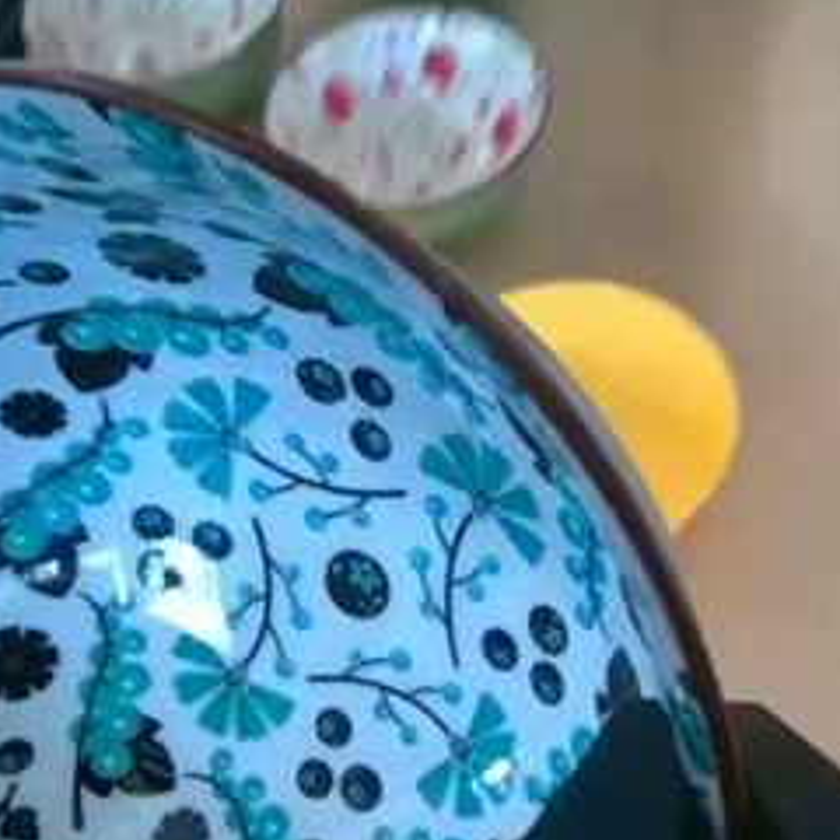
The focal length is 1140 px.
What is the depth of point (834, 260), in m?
0.520
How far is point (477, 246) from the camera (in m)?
0.515
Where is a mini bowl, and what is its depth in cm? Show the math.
Pixel: (152, 22)
Edge pixels: (26, 36), (278, 36)
Apparent span = 278 - 26 = 252 px
Real span ≈ 11.6 cm
Depth = focal length × real span / apparent span = 1140 × 11.6 / 252 = 52.5 cm
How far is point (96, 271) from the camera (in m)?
0.125
